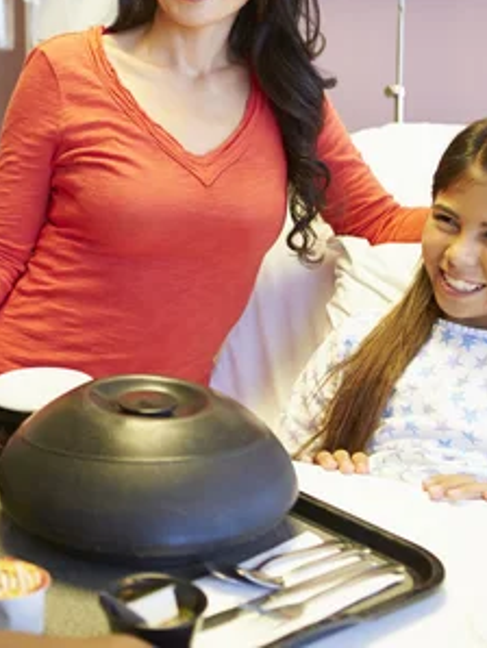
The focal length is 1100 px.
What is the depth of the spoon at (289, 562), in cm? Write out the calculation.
Edges: (222, 580), (367, 548)
Actual size parallel to the image plane ≈ 12.0 cm
Size in the image = sqrt((367 - 222)^2 + (580 - 548)^2) = 148 px
Distance from the camera = focal length * actual size / size in the image = 1100 * 12.0 / 148 = 89.2 cm
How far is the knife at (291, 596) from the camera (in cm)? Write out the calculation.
Edges: (203, 622), (405, 567)
Actual size parallel to the image plane ≈ 16.2 cm
Size in the image = sqrt((405 - 203)^2 + (622 - 567)^2) = 209 px
Distance from the camera = focal length * actual size / size in the image = 1100 * 16.2 / 209 = 85.3 cm
